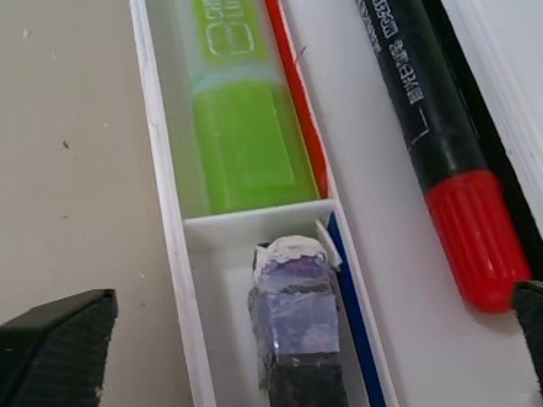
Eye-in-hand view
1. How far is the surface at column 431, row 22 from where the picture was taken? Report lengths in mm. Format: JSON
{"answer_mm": 158}
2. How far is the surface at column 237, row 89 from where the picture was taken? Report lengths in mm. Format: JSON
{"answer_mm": 144}
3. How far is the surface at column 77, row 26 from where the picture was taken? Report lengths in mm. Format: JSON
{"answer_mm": 175}
